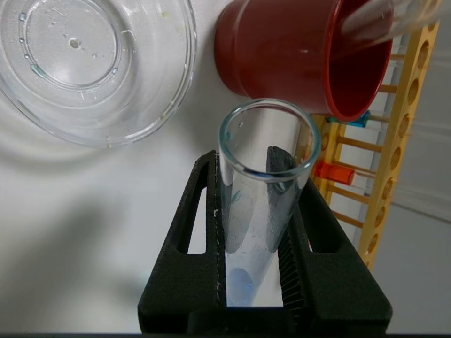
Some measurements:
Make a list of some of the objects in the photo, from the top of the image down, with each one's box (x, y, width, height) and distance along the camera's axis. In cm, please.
- red plastic cup: [215, 0, 177, 122]; 16.3 cm
- wooden test tube rack: [297, 23, 142, 246]; 24.9 cm

